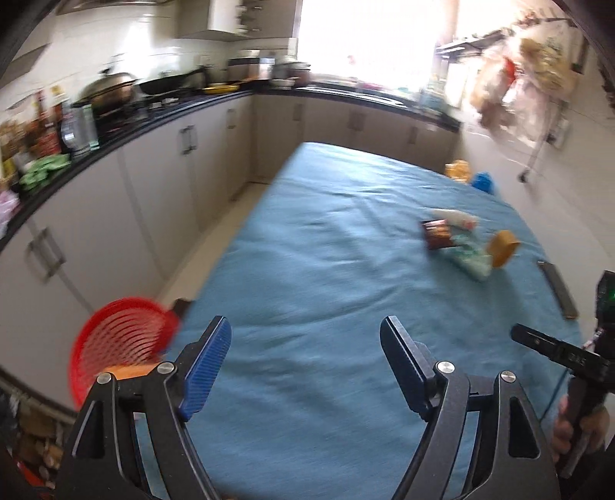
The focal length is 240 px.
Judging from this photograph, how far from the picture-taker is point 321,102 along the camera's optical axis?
51.30 inches

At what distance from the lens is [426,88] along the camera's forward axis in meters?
1.334

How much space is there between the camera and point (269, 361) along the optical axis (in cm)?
18.7

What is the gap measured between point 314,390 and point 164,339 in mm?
274

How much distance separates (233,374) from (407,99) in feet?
7.002

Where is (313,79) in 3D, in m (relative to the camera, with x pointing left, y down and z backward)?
(-0.059, -1.484, -1.579)

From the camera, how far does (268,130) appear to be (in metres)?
1.504

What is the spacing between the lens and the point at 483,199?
0.522 meters

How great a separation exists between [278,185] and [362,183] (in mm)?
169

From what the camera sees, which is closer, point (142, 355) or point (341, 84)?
point (142, 355)

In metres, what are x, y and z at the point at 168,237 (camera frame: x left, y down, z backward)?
(0.635, -0.087, -0.959)

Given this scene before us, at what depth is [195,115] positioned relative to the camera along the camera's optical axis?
0.864 m

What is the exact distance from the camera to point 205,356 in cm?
8.3

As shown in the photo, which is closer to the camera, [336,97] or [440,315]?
[440,315]

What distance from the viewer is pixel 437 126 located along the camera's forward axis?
3.953 feet

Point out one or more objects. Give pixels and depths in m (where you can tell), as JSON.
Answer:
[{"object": "blue tablecloth", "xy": [327, 250], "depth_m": 0.296}, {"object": "white tube", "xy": [454, 217], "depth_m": 0.374}, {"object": "cluttered counter", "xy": [115, 115]}, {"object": "red basket", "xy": [118, 339], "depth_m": 0.279}, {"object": "green-white pack", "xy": [471, 259], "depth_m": 0.295}, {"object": "dark red wrapper", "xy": [436, 234], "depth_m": 0.312}]

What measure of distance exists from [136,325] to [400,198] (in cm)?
52.4

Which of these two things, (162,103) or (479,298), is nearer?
(479,298)
